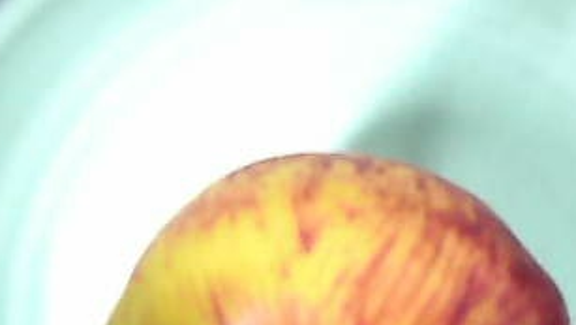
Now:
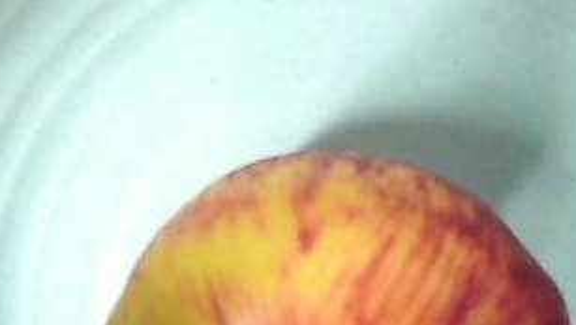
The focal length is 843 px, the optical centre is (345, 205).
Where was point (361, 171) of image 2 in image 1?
moved
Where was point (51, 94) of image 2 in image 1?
[72, 141]
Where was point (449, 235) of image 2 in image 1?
moved
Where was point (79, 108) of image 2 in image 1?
[96, 151]
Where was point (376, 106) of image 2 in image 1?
[344, 135]
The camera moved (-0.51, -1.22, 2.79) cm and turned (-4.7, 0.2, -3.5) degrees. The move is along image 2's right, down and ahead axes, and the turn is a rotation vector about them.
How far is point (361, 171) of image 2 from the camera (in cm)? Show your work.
Match in image 1: it moved, so can't triangulate
Depth ≈ 10.6 cm
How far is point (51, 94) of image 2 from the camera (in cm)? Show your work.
Match in image 1: (72, 141)
Lens distortion: small
Corrected for the turn = (72, 141) rotated by (4.7, -0.2, 3.5) degrees = (72, 54)
Disparity in y = 54 - 94 = -40 px
Pixels from centre = 54 - 205 = -151 px
Depth = (focal length * move down - pixels from centre * move ahead) / disparity = (843 * (-1.22) - (-151) * 2.79) / (-40) = (-1028.46 - (-421.29)) / (-40) = -607.17 / (-40) = 15.2 cm
